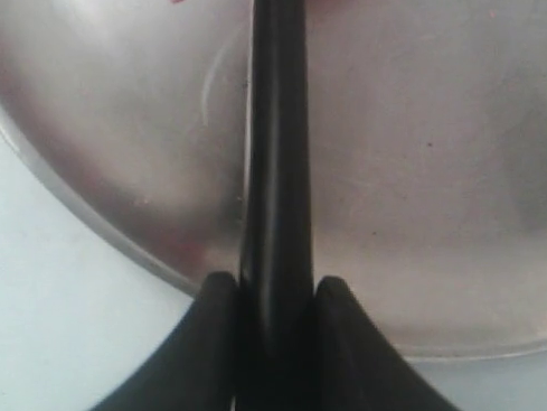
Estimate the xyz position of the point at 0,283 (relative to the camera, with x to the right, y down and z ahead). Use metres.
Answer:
(-0.076, 0.022, 0.156)

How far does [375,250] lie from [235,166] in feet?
0.150

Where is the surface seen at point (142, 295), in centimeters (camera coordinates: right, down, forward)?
(-3.7, 2.5, 15.7)

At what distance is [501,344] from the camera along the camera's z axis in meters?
0.155

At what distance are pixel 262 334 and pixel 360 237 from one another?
5.0 cm

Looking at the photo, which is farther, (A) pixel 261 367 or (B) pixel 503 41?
(B) pixel 503 41

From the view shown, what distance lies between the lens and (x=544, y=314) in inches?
6.15

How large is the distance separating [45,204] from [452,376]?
0.127m

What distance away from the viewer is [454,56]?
16.2 centimetres

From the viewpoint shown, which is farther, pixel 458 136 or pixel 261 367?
pixel 458 136

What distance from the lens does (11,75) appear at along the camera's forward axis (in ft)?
0.486

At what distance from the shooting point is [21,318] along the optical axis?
15.6cm

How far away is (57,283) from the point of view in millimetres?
157

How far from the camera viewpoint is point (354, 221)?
0.156m

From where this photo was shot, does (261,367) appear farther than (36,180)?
No

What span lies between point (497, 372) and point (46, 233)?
0.136 meters

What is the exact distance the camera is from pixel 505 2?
16.3 centimetres

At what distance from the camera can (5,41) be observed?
0.487 feet

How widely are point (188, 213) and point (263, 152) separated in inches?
1.28

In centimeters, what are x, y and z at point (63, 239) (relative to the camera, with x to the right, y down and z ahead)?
(-5.9, 0.9, 15.8)
